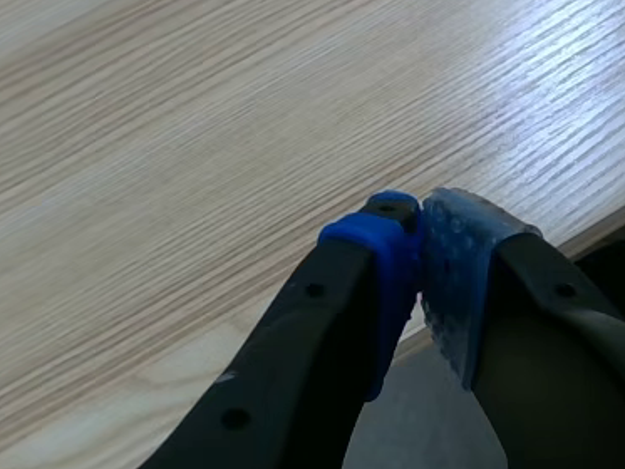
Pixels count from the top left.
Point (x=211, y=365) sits 8 inches from the camera.
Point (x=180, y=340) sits 9 inches from the camera.
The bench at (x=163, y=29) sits 11 inches from the camera.
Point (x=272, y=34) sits 10 inches from the camera.
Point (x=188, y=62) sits 10 inches from the camera.
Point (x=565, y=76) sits 8 inches from the camera.
